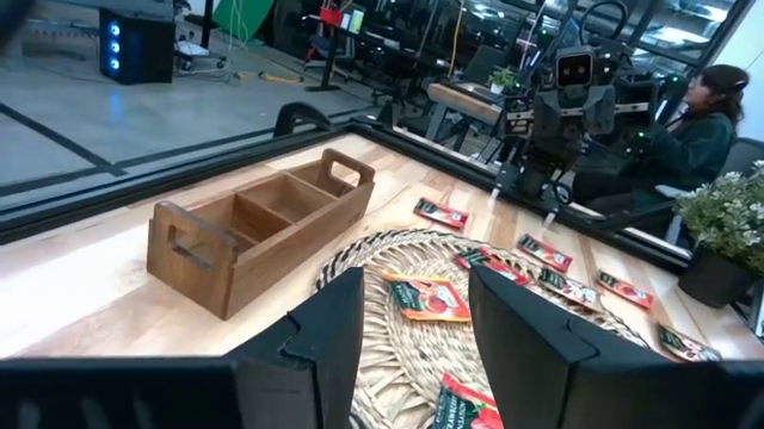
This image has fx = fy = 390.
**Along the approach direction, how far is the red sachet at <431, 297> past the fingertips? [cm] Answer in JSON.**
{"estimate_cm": 22.5}

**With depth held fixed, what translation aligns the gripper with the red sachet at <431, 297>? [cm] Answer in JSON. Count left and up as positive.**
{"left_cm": -3.4, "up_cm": -14.0}

